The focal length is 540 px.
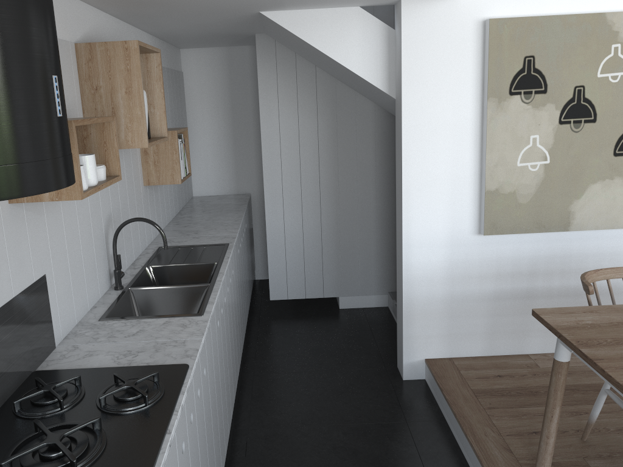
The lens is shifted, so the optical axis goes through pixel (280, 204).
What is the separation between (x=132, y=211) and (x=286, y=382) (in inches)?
57.5

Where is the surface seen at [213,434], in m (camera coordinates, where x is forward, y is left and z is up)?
(2.24, 0.27, -0.96)

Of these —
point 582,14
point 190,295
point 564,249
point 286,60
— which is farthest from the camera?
point 286,60

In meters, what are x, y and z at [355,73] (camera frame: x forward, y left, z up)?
(3.23, -0.45, 0.79)

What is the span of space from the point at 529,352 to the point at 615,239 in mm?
854

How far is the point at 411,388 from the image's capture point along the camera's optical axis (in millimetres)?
3299

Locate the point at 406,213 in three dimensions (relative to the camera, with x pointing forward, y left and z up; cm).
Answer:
(319, -75, -5)

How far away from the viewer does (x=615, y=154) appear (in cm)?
307

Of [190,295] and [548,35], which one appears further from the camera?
[548,35]

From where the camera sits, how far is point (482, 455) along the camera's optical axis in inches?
97.0

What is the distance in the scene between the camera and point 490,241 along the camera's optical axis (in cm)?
323

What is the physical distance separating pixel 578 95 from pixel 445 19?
858mm

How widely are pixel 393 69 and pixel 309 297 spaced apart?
7.05 feet

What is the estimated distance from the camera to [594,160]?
10.1 ft

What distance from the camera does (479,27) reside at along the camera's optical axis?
9.81 ft

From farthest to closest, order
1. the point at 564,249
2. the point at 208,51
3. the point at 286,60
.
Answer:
the point at 208,51 → the point at 286,60 → the point at 564,249

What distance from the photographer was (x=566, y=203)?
312 cm

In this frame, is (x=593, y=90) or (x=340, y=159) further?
(x=340, y=159)

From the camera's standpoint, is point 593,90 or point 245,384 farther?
point 245,384

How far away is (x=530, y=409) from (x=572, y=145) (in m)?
1.47

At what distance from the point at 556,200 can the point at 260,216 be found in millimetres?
2852

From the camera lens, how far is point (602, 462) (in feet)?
7.79

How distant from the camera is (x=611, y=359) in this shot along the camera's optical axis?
69.8 inches
